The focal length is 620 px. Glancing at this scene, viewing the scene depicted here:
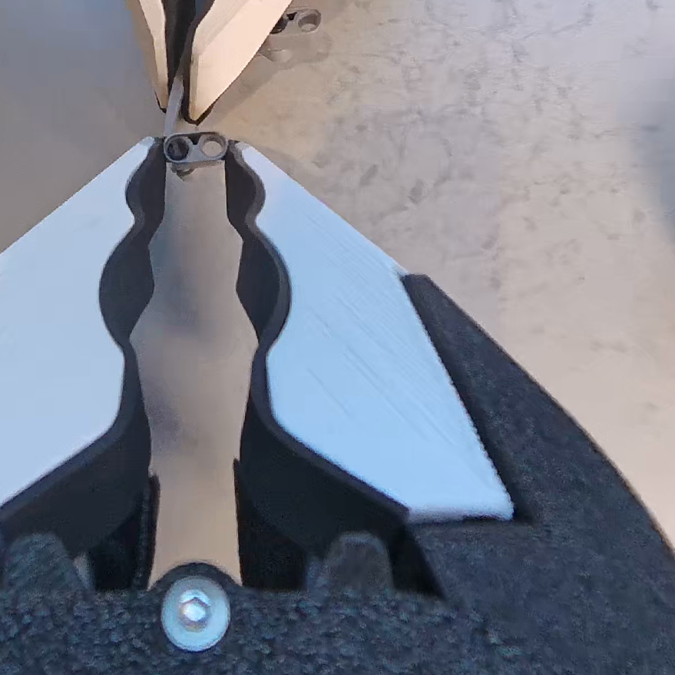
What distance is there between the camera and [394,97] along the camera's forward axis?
6.79 inches

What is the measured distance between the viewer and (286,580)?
0.173 metres

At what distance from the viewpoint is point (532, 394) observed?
0.086m

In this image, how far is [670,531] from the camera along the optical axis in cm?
18.6

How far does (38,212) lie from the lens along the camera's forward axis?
0.160m

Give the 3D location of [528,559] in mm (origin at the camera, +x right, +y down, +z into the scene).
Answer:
(16, 20, 70)

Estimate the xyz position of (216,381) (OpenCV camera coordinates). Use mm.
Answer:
(-35, 10, 169)

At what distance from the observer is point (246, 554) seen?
0.172 meters

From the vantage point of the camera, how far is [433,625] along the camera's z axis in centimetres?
6.0

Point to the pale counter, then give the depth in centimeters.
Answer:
[503,193], 17.8 centimeters

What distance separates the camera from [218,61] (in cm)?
13.6
